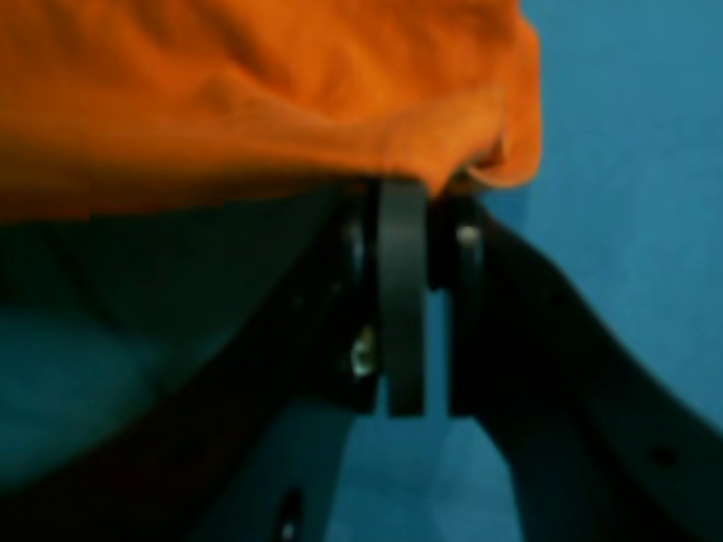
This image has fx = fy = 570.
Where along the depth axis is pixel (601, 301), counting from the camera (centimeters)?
Looks like 18.9 centimeters.
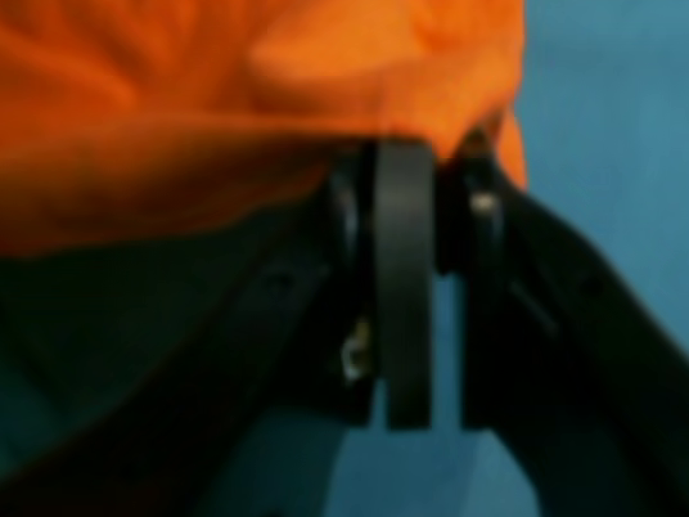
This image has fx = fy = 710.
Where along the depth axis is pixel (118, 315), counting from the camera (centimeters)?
Looks like 27.9 centimeters.
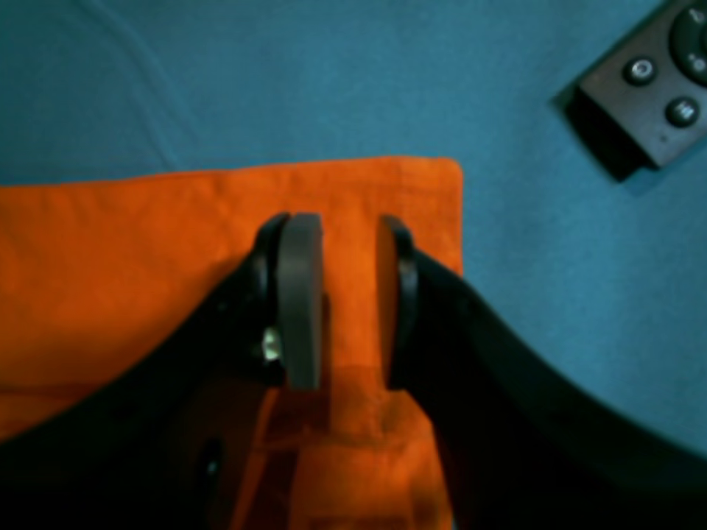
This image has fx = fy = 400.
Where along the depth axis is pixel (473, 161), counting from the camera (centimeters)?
Looks like 15.6 centimeters.
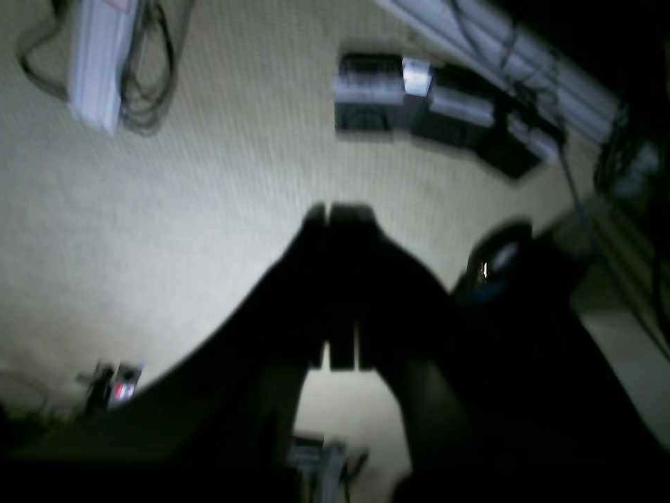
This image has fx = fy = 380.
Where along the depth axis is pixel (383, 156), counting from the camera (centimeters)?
Looks like 64.8 centimeters.
